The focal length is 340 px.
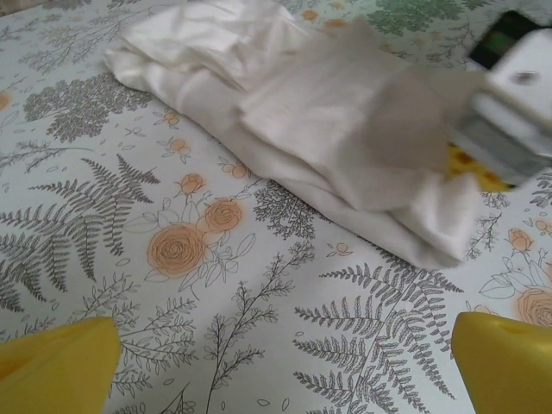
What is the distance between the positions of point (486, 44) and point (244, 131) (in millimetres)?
161

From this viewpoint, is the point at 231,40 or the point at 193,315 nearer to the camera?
the point at 193,315

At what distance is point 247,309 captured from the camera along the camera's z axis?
213mm

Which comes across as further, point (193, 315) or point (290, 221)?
point (290, 221)

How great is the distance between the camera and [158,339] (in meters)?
0.201

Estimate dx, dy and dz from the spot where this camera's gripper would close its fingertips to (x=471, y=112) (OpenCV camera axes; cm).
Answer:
(7.9, -7.4, 4.7)

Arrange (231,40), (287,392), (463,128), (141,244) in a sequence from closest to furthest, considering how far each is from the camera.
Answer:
1. (463,128)
2. (287,392)
3. (141,244)
4. (231,40)

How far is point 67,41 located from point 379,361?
1.414 ft

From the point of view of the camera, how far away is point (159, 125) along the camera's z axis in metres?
0.298

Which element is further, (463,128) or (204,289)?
(204,289)

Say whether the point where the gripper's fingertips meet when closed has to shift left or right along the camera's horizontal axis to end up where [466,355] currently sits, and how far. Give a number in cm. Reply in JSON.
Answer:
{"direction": "right", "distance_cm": 4.8}

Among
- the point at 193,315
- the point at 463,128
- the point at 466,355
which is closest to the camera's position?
the point at 466,355

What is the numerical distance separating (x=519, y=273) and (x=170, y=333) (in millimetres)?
240

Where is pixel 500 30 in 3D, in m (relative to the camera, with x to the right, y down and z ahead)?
(0.119, -0.095, 0.179)

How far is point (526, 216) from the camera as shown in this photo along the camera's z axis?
0.262 metres

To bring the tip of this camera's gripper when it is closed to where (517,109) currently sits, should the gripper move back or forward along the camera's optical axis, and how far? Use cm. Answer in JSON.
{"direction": "forward", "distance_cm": 3.6}

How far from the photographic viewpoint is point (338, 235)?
0.246 metres

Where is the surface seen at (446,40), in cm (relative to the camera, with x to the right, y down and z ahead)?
(19.9, -19.8, 39.6)

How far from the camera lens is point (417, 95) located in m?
0.275

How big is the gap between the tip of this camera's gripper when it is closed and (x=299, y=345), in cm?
12.0

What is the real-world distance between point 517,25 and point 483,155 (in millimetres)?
86

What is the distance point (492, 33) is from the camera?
0.181m

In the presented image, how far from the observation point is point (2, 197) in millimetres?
251

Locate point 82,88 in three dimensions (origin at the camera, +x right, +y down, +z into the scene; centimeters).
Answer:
(-19.0, -11.5, 32.2)

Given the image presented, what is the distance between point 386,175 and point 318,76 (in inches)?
4.20

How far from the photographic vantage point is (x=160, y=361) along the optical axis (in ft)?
0.637
